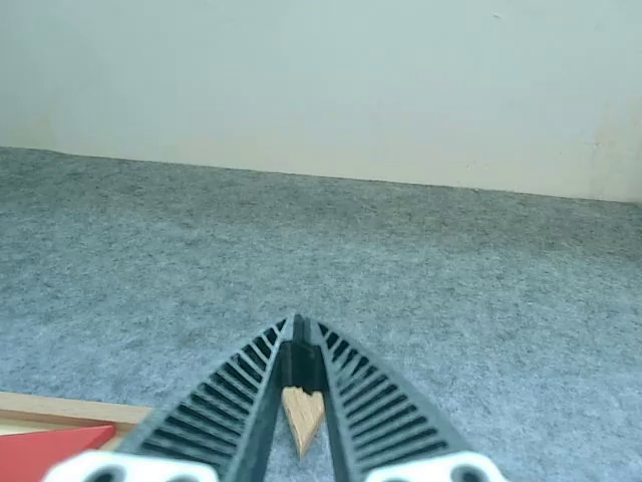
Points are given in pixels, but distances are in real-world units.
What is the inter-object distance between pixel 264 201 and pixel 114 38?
0.199 m

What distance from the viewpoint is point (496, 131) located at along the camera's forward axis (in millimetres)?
418

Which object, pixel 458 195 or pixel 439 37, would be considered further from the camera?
pixel 458 195

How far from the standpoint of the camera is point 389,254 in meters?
0.351

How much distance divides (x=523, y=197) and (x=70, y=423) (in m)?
0.402

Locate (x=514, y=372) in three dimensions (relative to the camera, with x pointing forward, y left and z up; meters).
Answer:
(0.260, -0.104, -0.075)

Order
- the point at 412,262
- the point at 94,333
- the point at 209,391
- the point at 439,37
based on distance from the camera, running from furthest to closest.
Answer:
1. the point at 439,37
2. the point at 412,262
3. the point at 94,333
4. the point at 209,391

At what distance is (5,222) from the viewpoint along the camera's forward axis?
364 millimetres

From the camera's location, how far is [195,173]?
450 mm

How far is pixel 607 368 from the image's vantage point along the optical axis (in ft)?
0.870

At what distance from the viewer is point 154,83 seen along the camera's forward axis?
0.429m

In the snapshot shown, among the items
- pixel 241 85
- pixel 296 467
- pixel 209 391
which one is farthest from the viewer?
pixel 241 85

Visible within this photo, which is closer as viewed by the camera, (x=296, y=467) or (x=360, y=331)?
(x=296, y=467)

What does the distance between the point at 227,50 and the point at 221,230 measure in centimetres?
16.6

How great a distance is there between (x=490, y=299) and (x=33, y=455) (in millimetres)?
271

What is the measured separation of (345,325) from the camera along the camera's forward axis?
284mm

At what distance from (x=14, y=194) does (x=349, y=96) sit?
311 mm

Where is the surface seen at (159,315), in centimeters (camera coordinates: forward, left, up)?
(28.5, 10.9, -4.7)

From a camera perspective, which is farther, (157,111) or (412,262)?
(157,111)

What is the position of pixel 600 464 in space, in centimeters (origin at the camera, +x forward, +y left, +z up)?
(21.5, -12.8, -10.6)

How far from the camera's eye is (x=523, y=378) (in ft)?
0.843

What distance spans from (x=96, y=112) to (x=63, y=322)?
0.846ft

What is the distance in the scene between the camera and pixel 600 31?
0.367 m
